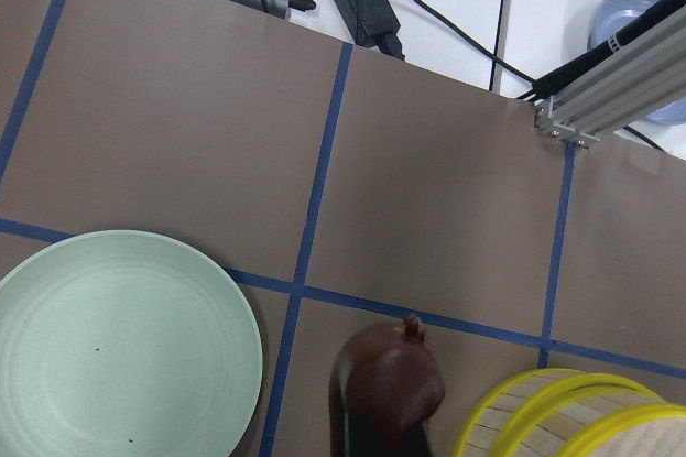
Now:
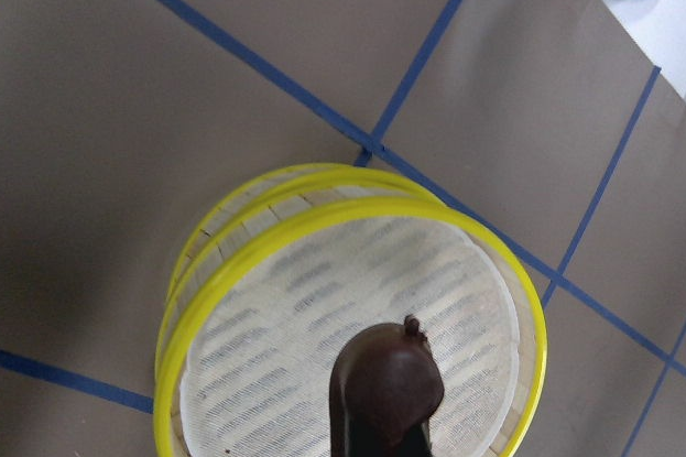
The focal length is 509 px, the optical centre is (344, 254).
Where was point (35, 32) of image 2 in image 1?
[318, 367]
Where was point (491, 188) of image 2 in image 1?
[648, 335]
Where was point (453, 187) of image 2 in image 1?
[617, 348]
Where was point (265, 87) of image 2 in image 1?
[460, 337]
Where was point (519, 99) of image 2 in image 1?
[639, 258]
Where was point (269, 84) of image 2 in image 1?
[462, 333]
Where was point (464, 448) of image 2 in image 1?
out of view
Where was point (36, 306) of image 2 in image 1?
out of view
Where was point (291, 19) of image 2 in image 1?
[460, 283]
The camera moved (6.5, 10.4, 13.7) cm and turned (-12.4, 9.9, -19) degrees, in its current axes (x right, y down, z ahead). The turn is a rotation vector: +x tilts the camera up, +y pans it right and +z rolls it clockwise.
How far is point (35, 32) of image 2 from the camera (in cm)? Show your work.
Same point in image 1: (318, 367)
Lens distortion: small
Without the rotation = (318, 367) rotated by (12.4, -9.9, 19) degrees = (213, 229)
Shift in y = 229 − 32 = 197 px
Pixels from centre = 229 − 254 = -25 px
Depth = (focal length × move down − pixels from centre × move ahead) / shift = (509 × 10.4 − (-25) × 13.7) / 197 = (5293.6 − (-342.5)) / 197 = 5636.1 / 197 = 28.6 cm
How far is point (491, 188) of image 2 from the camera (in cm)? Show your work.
Same point in image 1: (648, 335)
Lens distortion: small
Without the rotation = (648, 335) rotated by (12.4, -9.9, 19) degrees = (513, 295)
Shift in y = 295 − 188 = 107 px
Pixels from centre = 295 − 254 = 41 px
Depth = (focal length × move down − pixels from centre × move ahead) / shift = (509 × 10.4 − 41 × 13.7) / 107 = (5293.6 − 561.7) / 107 = 4731.9 / 107 = 44.2 cm
